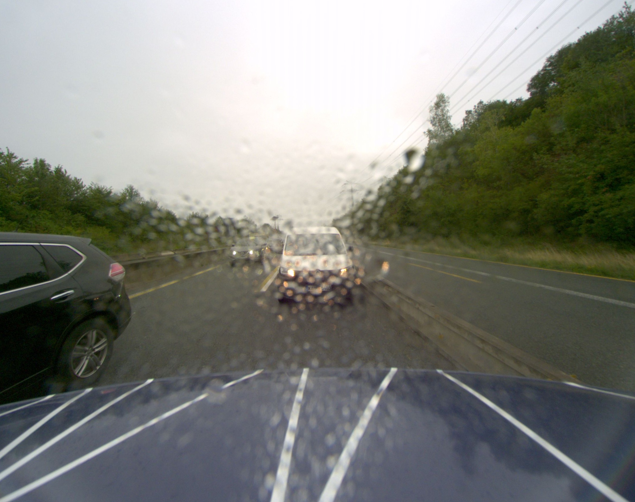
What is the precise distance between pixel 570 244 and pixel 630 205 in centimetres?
400

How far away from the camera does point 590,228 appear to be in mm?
10883

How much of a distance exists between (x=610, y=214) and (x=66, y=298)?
15824 millimetres

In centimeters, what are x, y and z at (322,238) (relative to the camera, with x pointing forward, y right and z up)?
(707, 13, 34)

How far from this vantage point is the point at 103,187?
141 ft

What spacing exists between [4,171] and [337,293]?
43.1 meters

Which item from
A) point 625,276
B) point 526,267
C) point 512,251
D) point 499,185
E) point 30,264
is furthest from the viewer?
point 499,185

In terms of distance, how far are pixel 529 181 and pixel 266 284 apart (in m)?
20.6

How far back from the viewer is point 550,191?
617 inches

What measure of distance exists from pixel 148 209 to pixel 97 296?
56752 mm

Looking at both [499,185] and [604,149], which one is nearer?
[604,149]

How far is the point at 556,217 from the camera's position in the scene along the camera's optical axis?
13.6 meters

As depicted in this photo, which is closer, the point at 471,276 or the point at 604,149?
the point at 471,276

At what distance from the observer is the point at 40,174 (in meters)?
32.4

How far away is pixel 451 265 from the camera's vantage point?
499 inches

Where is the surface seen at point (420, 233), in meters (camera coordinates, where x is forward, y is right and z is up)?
(28.82, 11.15, 1.95)

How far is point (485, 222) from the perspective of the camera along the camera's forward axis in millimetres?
18073

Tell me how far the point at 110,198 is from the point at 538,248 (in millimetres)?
55607

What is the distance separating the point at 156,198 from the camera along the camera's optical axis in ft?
182

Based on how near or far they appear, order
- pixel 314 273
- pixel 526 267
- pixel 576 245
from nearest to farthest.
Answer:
pixel 314 273 → pixel 526 267 → pixel 576 245

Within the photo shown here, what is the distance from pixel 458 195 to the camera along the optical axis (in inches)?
1017

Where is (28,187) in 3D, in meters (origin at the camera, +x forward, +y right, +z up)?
(33.40, -39.47, 8.64)

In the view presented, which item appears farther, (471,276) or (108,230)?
(108,230)
